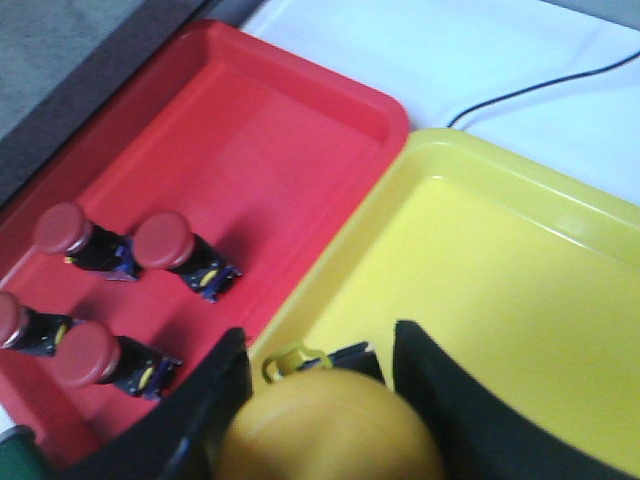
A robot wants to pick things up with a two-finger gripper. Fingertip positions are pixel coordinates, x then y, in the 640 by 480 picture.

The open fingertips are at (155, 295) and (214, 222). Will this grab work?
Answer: Yes

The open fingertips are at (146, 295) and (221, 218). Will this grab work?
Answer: Yes

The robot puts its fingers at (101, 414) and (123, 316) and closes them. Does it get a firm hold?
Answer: Yes

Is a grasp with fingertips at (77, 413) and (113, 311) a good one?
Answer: Yes

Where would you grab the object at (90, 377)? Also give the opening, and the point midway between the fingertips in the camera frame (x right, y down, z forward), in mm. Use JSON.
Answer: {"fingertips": [[95, 413], [136, 317]], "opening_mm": 60, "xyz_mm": [-124, 84, 308]}

